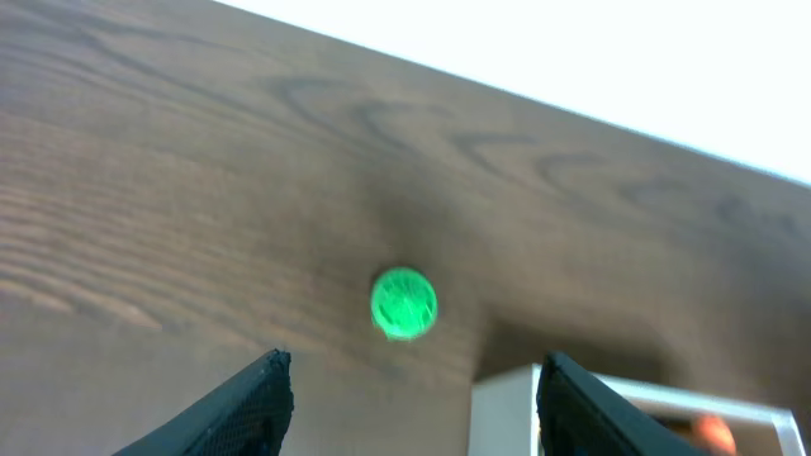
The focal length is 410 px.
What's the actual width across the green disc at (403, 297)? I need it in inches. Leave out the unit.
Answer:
2.0
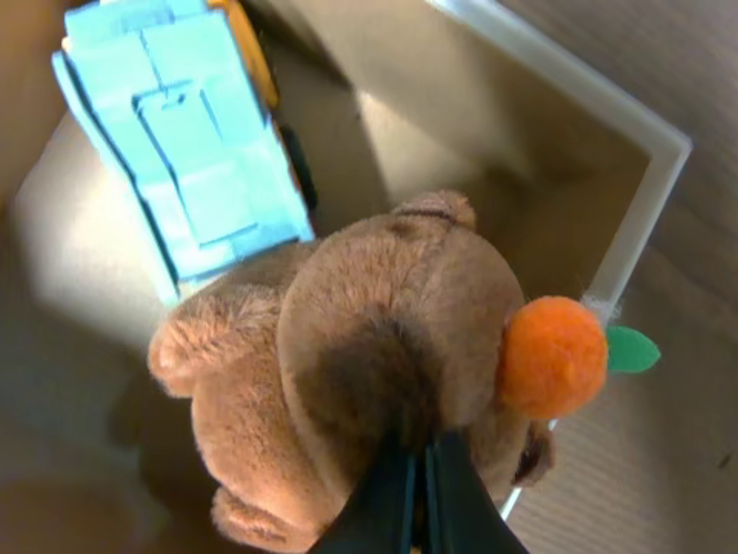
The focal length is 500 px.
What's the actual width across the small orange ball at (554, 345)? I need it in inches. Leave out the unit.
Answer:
0.7
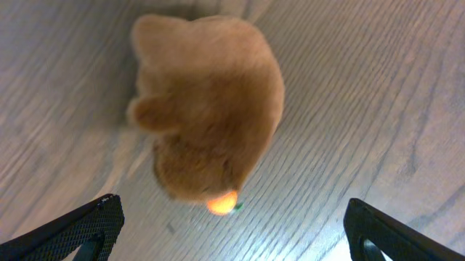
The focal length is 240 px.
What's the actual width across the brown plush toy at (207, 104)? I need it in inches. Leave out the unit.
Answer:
3.5
